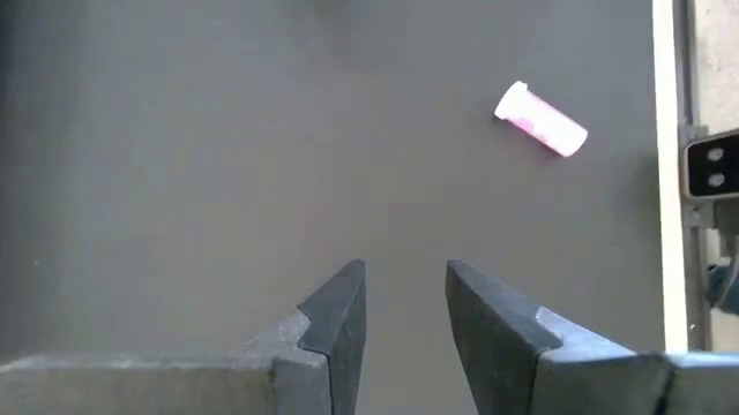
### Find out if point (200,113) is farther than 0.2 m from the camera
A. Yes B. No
A

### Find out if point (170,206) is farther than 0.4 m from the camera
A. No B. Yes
A

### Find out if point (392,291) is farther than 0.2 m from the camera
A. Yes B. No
A

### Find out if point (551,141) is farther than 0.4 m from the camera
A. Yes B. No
B

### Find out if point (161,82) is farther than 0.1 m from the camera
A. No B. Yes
B

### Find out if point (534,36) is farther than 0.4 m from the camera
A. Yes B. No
B

